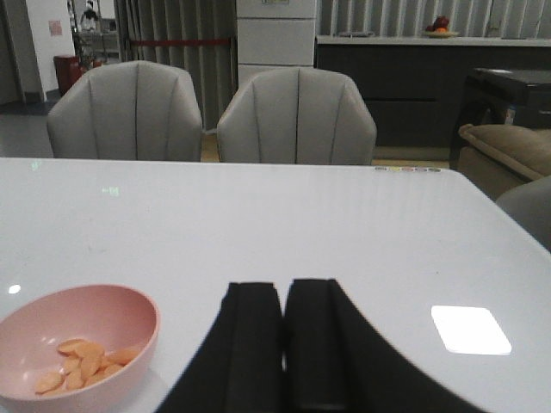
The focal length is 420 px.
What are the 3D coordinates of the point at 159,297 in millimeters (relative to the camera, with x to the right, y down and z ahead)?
(-129, 114, 482)

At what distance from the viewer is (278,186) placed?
806mm

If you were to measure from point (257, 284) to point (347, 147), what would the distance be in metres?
1.17

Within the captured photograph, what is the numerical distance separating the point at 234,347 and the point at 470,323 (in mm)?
436

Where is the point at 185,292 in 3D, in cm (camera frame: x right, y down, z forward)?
(-10.2, 11.1, 49.2)

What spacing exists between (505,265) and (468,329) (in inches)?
6.24

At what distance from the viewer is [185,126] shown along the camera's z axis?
1276 mm

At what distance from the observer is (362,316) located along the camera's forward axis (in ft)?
0.31

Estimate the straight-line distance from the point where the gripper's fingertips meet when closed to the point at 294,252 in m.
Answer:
0.47

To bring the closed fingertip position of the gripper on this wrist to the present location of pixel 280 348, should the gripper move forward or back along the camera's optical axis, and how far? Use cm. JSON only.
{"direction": "back", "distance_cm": 3.0}

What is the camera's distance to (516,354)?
40.7 cm

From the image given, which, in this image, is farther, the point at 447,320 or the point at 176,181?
the point at 176,181

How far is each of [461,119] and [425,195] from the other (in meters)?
1.42

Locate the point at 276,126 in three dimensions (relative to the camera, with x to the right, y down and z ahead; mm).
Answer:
(11, -217, 1316)

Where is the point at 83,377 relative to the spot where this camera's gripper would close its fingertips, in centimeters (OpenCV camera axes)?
(-16.0, 11.8, 23.9)

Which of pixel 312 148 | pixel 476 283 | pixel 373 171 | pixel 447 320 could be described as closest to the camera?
pixel 447 320

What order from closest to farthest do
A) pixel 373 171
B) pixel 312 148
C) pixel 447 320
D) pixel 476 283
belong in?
pixel 447 320 → pixel 476 283 → pixel 373 171 → pixel 312 148

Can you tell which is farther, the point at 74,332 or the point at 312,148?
the point at 312,148

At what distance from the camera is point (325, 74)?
1.32 metres

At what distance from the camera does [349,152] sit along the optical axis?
4.083 feet

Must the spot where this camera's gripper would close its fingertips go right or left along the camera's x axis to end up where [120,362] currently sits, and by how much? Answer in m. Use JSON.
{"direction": "left", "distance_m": 0.135}

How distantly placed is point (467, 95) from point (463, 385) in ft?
6.19

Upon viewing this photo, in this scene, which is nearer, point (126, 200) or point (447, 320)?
point (447, 320)

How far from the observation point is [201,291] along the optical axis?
49.2cm

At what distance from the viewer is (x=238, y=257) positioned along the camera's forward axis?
1.846 ft

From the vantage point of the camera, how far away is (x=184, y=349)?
0.41 meters

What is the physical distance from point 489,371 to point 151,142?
119.5cm
